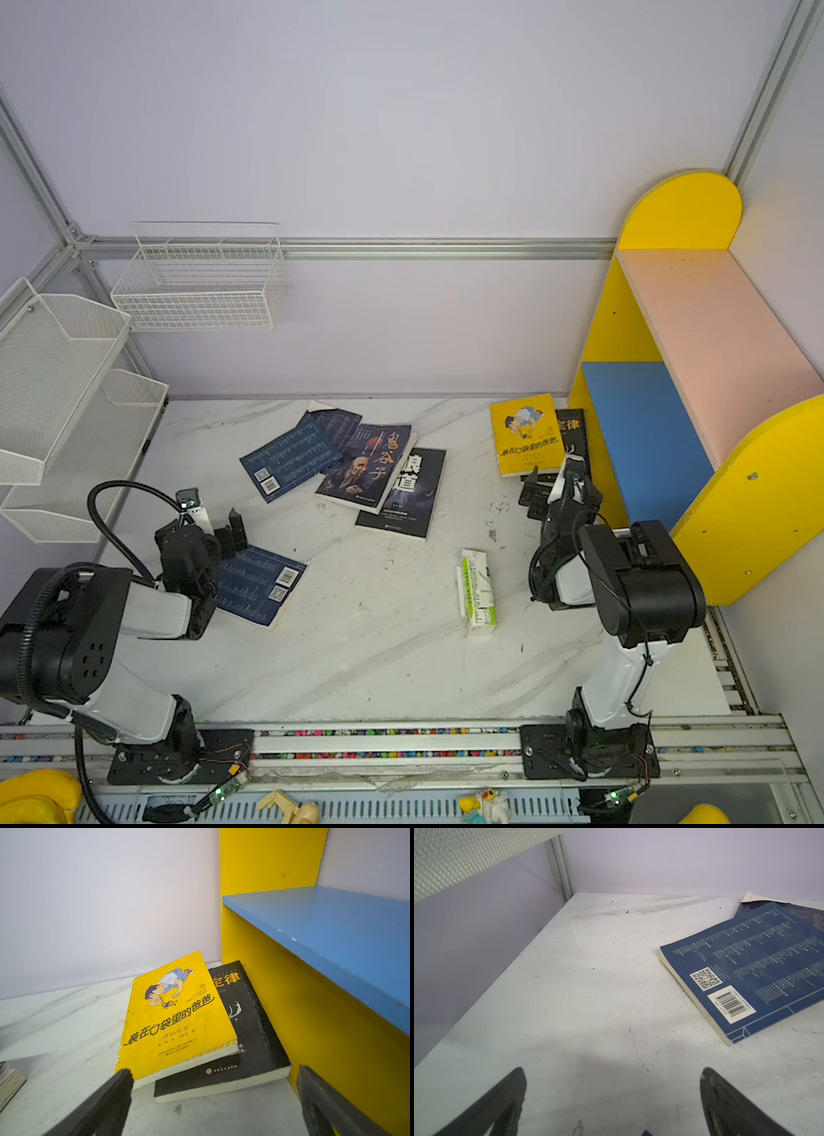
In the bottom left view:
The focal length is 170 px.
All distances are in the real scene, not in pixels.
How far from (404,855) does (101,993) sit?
506mm

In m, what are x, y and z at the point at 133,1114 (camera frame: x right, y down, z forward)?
(-0.072, 0.126, 0.182)

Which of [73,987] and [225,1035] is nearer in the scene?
[225,1035]

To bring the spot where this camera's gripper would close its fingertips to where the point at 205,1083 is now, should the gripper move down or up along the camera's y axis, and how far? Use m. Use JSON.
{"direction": "down", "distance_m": 0.052}

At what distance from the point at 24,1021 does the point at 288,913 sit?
0.437m

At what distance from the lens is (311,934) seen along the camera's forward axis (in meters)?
0.149

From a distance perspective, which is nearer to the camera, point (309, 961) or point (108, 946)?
point (309, 961)

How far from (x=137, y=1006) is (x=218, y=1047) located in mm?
154

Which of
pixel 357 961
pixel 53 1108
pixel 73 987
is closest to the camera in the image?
pixel 357 961

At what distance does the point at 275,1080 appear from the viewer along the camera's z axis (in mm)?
193

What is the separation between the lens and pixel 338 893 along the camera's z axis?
0.882 ft

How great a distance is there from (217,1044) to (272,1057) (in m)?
0.061

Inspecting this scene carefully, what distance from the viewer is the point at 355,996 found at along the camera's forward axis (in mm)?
103

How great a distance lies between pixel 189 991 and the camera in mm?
275

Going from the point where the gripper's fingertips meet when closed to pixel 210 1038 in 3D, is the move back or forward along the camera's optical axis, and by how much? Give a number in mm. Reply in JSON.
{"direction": "forward", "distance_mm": 108}

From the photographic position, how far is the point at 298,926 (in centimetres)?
16.6

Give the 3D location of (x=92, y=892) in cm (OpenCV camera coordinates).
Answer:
(-21.0, -15.7, 33.0)

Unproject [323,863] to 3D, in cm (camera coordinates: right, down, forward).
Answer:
(22.6, -21.0, 31.5)

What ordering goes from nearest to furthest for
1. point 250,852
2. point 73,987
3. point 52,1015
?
point 250,852 < point 52,1015 < point 73,987

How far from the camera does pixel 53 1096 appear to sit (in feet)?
0.667

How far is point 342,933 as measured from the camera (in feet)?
0.471

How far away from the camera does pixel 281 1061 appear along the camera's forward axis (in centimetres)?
18.5

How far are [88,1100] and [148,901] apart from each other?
353 millimetres

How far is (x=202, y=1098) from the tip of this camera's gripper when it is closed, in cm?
11.5

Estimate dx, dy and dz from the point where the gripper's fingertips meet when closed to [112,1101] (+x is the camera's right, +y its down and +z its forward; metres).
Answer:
(-0.045, 0.003, -0.014)

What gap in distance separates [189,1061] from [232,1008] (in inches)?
3.83

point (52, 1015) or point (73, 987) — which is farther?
point (73, 987)
